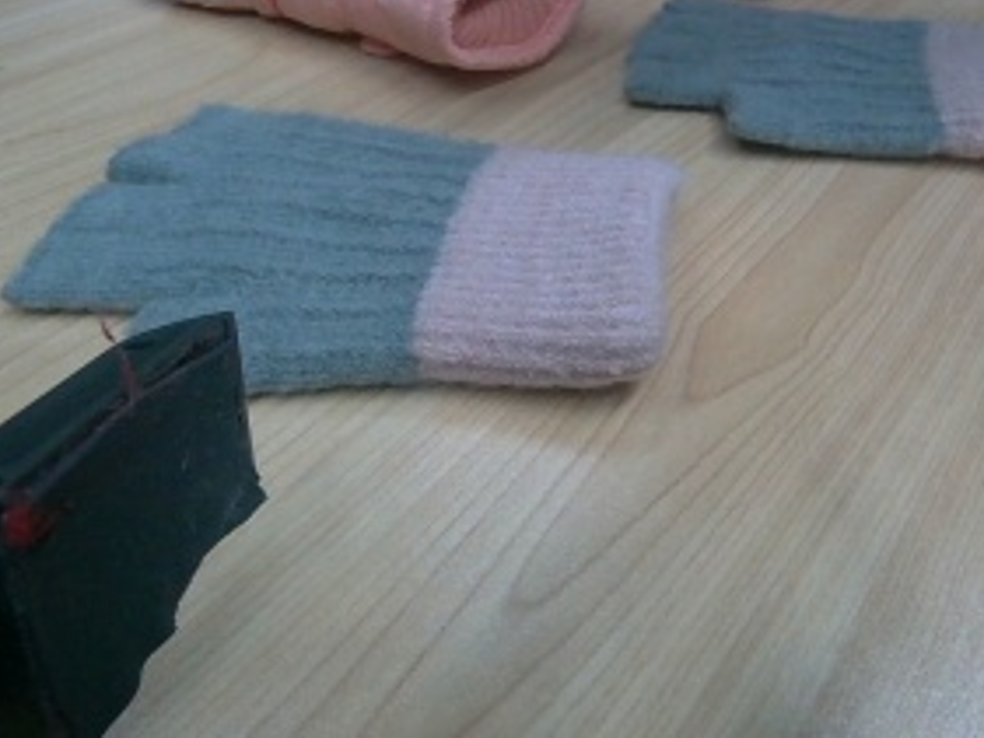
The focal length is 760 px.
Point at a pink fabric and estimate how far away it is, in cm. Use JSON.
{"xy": [541, 299], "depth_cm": 16.5}
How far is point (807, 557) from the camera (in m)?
0.136
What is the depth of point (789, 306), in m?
0.186
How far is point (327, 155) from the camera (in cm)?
21.6
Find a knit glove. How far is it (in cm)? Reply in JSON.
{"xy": [411, 257], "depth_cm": 18.3}
